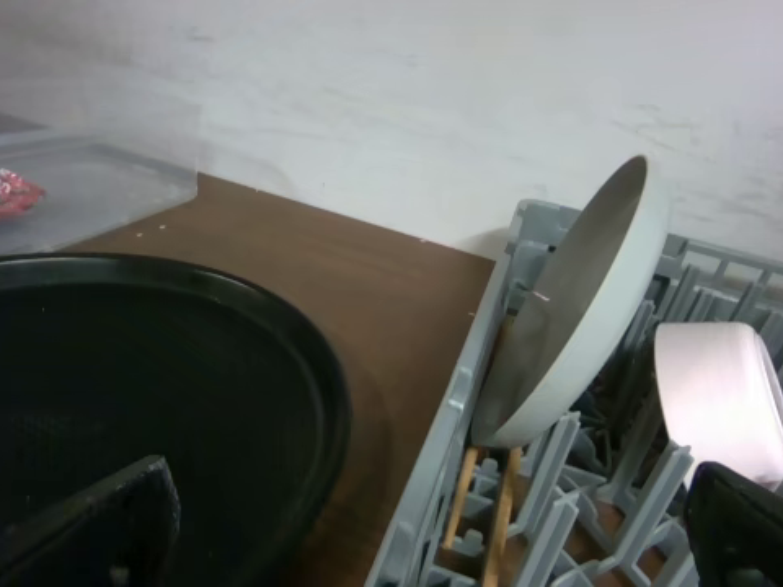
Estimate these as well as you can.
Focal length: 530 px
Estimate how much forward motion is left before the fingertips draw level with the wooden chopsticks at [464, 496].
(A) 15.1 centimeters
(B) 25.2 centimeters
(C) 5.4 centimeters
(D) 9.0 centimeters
(A)
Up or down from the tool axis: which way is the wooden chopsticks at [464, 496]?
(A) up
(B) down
(B)
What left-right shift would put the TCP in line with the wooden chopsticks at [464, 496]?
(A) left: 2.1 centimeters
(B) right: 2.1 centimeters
(B)
